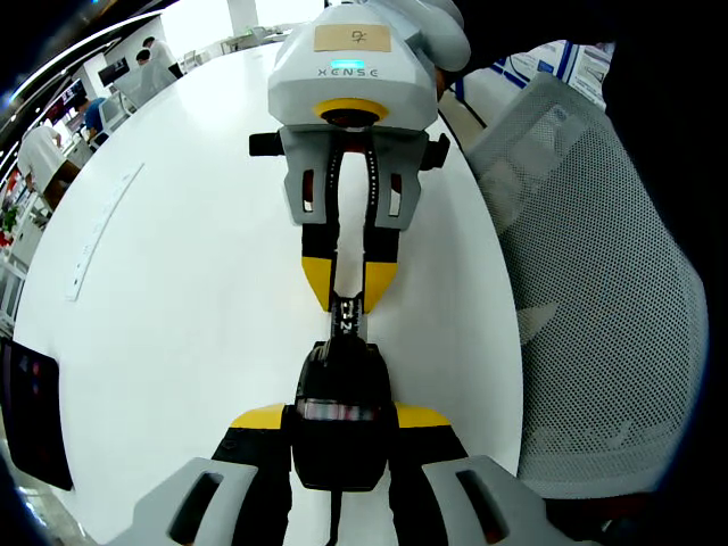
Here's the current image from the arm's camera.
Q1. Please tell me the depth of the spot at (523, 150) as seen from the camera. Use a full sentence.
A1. The range from the camera to the spot at (523, 150) is 207 mm.

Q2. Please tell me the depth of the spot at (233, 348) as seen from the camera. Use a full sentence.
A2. The range from the camera to the spot at (233, 348) is 180 mm.

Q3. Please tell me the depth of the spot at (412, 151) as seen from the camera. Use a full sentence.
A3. The range from the camera to the spot at (412, 151) is 119 mm.

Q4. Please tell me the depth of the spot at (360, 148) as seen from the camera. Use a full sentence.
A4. The range from the camera to the spot at (360, 148) is 139 mm.

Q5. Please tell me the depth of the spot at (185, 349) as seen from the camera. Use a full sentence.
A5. The range from the camera to the spot at (185, 349) is 177 mm.

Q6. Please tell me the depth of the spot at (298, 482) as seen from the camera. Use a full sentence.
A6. The range from the camera to the spot at (298, 482) is 138 mm.

